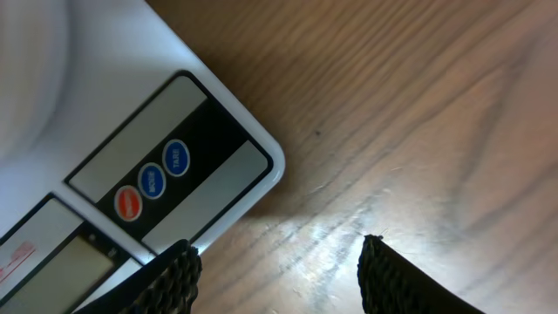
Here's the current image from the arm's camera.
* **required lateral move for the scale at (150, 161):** Left.
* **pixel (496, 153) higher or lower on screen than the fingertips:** Higher.
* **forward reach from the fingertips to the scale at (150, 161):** 0.03 m.
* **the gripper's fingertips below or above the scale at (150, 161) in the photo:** Below.
